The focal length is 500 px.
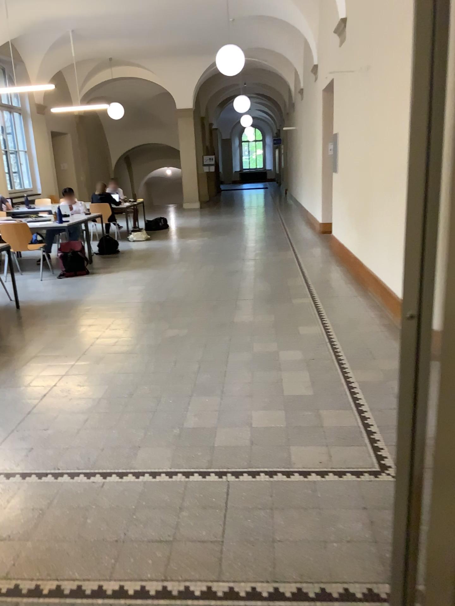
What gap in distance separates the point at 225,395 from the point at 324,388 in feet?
2.17

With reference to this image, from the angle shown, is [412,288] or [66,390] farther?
[66,390]

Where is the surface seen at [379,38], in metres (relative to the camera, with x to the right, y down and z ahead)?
(1.43, -2.42, 4.73)

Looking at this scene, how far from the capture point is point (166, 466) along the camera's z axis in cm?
254

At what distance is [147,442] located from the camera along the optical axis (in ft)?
9.09

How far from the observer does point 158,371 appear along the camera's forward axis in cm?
372

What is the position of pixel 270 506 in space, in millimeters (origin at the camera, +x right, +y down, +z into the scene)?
(191, 921, 2207)

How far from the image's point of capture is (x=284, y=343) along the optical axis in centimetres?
418

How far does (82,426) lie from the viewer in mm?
2977

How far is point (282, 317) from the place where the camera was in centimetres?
481

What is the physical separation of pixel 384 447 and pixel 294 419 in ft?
1.83

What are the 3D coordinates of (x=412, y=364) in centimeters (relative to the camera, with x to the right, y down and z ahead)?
(44, 16, 120)

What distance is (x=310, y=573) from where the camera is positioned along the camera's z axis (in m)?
1.85

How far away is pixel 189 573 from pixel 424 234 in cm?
150

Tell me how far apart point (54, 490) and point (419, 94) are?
225 centimetres

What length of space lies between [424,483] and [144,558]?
125cm

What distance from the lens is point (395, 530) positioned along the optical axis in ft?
4.26

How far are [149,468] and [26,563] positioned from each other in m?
0.72

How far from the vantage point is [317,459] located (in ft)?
8.36

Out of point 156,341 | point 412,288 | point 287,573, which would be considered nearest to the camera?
point 412,288

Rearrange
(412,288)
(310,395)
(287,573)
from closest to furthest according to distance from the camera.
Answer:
(412,288)
(287,573)
(310,395)

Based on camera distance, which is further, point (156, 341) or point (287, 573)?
point (156, 341)

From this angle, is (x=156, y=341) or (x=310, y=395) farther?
(x=156, y=341)
